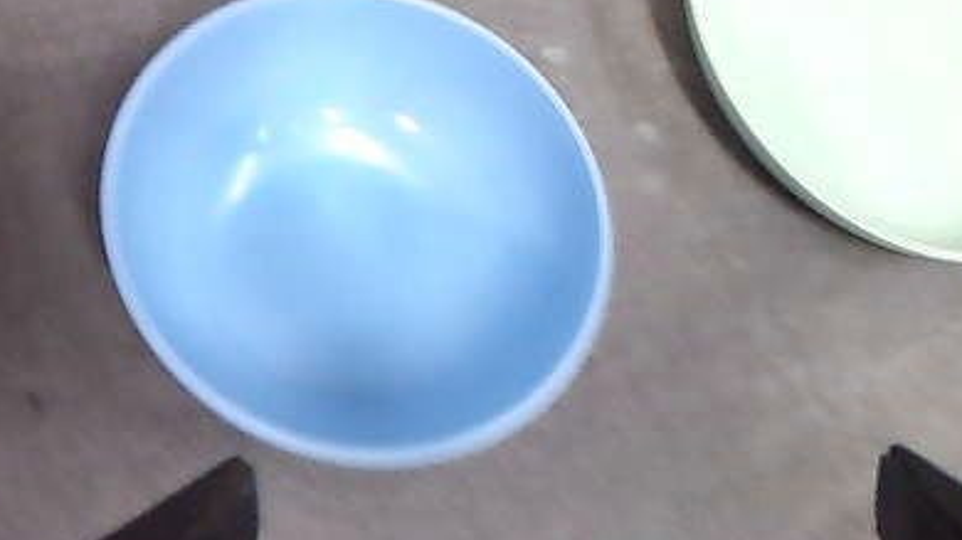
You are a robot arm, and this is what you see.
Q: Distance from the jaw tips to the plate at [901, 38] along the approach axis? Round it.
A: Estimated 37 cm.
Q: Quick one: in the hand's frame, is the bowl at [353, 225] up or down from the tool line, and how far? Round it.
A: Go 5 cm down.
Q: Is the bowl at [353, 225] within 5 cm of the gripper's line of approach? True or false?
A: false
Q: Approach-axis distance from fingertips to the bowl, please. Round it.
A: The bowl: 22 cm.
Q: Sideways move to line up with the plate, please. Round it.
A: My estimate is 14 cm right.
